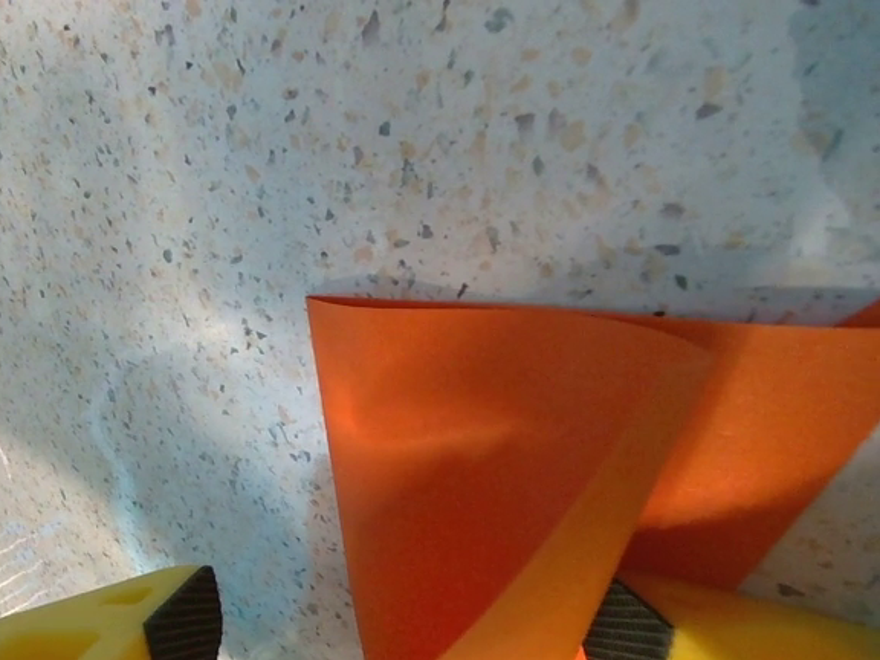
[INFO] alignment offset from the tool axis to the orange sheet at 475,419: Right 1.0 cm, up 2.6 cm
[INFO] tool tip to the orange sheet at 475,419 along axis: 0.9 cm
